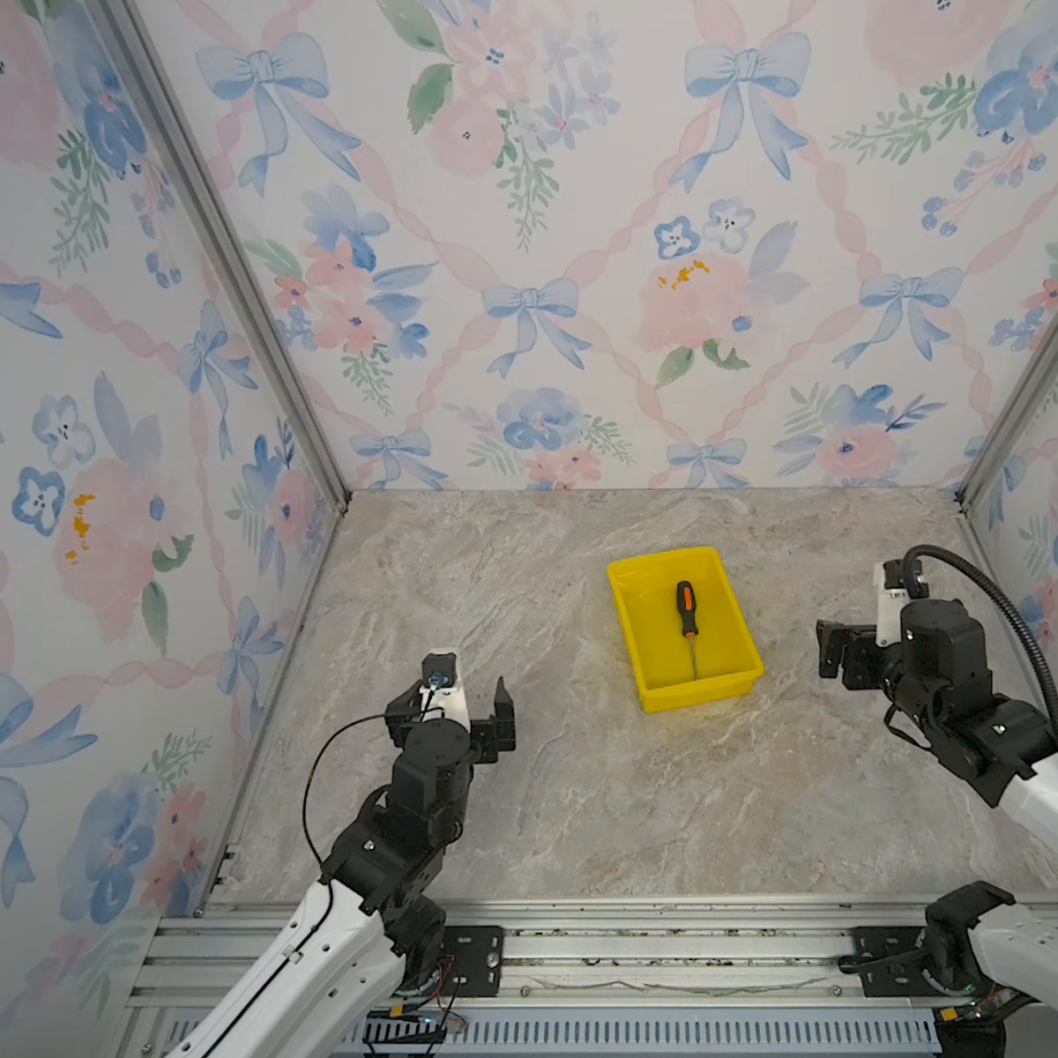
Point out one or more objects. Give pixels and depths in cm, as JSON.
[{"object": "orange black handled screwdriver", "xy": [688, 602], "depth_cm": 103.8}, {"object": "aluminium base rail", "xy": [580, 978], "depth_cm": 75.1}, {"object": "yellow plastic bin", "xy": [669, 666], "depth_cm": 99.3}]
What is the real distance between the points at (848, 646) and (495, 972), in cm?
54.1
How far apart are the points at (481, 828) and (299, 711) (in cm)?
32.9
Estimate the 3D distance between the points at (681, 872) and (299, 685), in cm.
61.6
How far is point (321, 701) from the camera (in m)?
0.967
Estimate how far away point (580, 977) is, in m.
0.752
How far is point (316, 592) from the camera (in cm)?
115.3
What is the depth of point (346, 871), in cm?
56.2
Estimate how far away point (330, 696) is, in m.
0.973
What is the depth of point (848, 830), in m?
0.853
